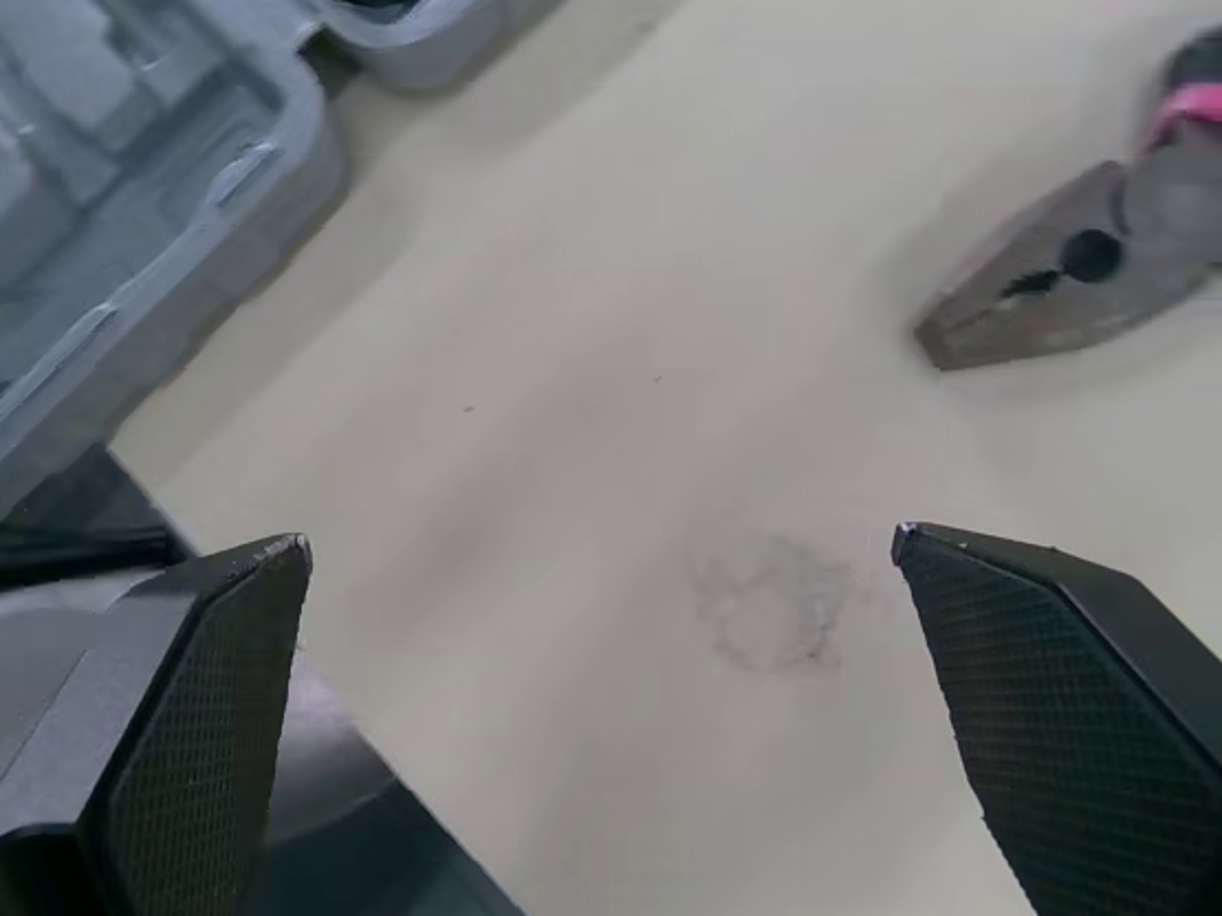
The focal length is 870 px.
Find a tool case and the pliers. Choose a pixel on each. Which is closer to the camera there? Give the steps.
Tool case: pixel (73, 142), depth ≈ 18.0 cm
Pliers: pixel (1117, 247), depth ≈ 14.3 cm
Depths: 14.3 < 18.0
Closer to the camera: pliers
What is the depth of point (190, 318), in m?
0.17
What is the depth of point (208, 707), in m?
0.07
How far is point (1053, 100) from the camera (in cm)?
16.0
